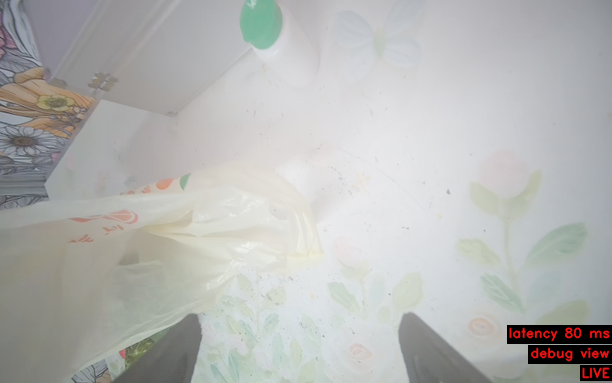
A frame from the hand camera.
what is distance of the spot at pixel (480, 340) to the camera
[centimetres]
~24.4 centimeters

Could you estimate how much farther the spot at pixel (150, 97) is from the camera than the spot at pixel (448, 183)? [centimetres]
~9.2 centimeters

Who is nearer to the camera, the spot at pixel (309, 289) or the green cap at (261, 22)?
The green cap at (261, 22)

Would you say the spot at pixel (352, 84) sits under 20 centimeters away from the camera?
No

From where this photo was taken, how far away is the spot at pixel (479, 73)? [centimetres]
~22.1 centimeters

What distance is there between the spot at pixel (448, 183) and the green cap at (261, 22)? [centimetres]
~24.8 centimeters

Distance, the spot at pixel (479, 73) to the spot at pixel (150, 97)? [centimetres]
~43.4 centimeters

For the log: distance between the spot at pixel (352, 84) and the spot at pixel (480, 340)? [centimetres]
~32.0 centimeters

